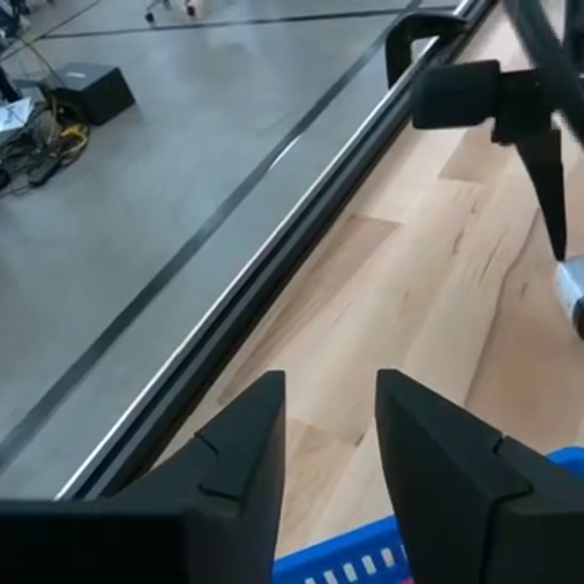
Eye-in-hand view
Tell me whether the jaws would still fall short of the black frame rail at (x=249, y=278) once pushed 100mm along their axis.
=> yes
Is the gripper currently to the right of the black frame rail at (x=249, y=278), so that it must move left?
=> yes
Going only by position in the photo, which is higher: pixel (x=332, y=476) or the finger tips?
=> the finger tips
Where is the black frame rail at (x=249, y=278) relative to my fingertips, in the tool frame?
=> left by 35mm, then down by 47mm, then forward by 221mm
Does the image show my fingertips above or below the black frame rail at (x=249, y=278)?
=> below
